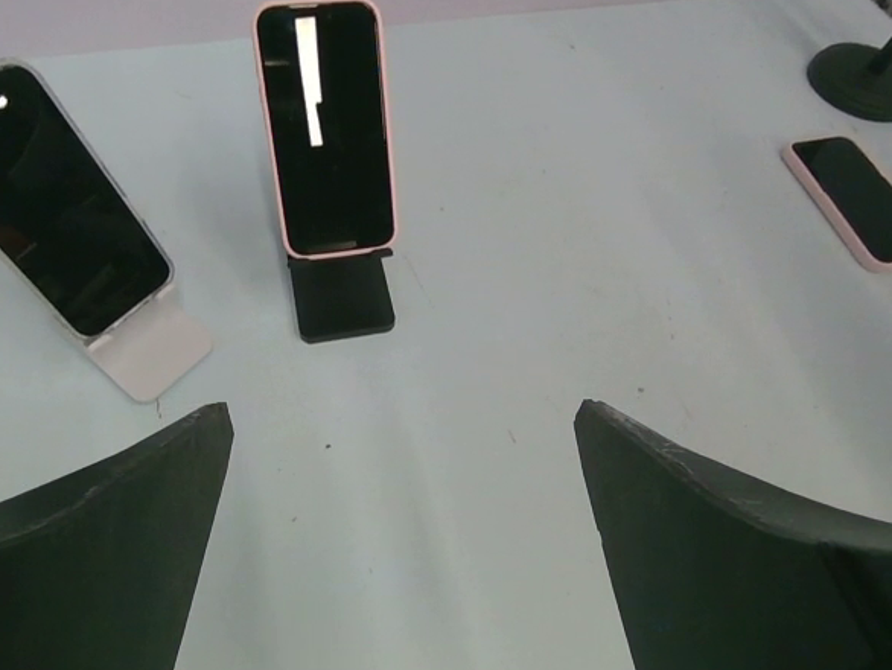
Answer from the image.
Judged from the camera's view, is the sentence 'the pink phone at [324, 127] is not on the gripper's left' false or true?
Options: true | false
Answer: false
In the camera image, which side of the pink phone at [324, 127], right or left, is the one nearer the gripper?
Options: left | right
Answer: right
